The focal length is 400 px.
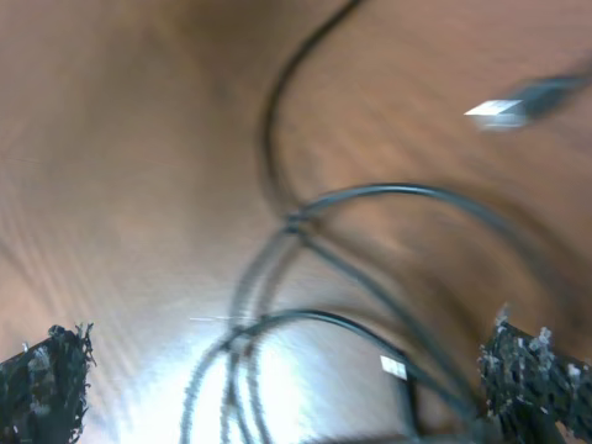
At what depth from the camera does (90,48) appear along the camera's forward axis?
1.022ft

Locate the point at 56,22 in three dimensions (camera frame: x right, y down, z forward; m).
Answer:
(-0.210, -0.174, 0.336)

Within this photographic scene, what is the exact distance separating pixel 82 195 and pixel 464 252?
24.9 centimetres

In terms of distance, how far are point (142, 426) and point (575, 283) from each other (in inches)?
8.94

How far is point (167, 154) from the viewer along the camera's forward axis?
26.0 centimetres

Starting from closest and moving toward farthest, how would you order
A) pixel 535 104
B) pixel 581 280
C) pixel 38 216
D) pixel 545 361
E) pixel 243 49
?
pixel 545 361 → pixel 581 280 → pixel 535 104 → pixel 243 49 → pixel 38 216

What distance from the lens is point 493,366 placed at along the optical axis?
0.307 feet

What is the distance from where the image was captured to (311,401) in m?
0.195

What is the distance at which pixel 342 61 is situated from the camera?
23.6 centimetres

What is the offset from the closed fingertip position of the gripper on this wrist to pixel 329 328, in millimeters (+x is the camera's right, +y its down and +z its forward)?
(22, 19, 106)

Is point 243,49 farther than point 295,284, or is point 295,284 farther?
point 243,49

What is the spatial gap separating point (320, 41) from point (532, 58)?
114mm

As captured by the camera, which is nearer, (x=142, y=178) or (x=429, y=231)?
(x=429, y=231)

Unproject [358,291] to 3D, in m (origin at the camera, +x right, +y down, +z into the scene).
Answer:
(0.031, 0.035, 0.201)

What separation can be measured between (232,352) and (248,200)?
85 millimetres

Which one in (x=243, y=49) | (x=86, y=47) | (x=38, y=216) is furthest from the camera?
(x=86, y=47)

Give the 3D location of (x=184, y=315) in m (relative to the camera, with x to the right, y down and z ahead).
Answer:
(-0.065, 0.054, 0.228)

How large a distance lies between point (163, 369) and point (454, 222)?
175 millimetres

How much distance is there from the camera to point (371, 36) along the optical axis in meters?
0.234

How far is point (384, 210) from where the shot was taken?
0.207m

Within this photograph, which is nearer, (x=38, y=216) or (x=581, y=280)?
(x=581, y=280)

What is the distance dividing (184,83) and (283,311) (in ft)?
0.556

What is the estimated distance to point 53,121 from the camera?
305 mm

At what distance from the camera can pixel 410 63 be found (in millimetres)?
222

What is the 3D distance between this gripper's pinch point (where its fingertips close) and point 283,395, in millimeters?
118

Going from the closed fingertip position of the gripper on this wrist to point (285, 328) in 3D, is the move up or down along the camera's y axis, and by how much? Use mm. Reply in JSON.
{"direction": "down", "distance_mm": 21}

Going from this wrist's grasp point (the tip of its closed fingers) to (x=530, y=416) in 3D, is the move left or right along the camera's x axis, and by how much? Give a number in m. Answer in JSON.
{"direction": "right", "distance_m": 0.054}
